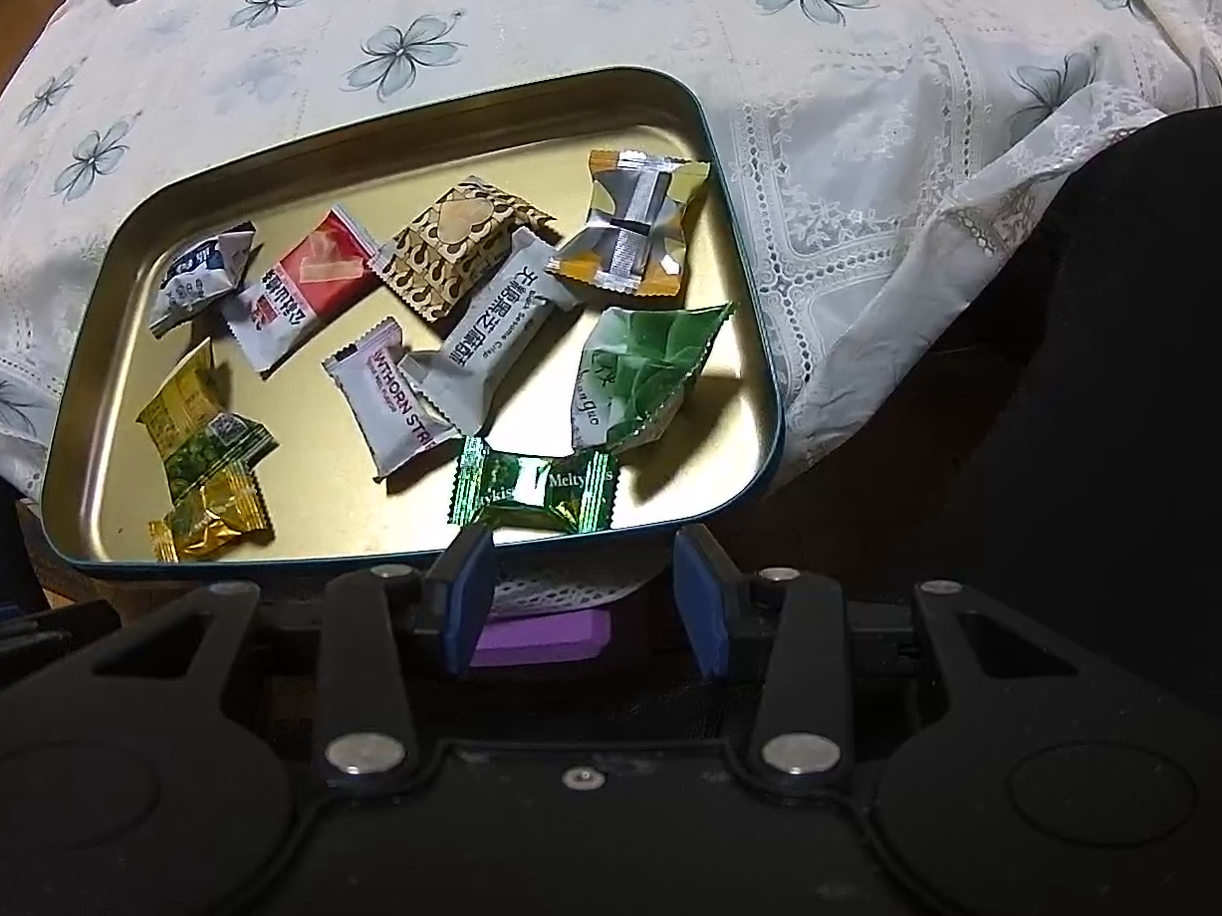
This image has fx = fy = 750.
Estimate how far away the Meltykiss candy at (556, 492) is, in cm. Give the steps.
Actual span ≈ 5.9 cm
Endpoints: (453, 480), (616, 499)
Span in the image = sqrt((616 - 453)^2 + (499 - 480)^2) = 164 px
Depth = focal length * actual span / span in the image = 750 * 5.9 / 164 = 27.0 cm
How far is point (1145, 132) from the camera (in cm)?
21.5
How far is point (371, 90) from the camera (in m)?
0.406
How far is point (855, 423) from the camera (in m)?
0.279
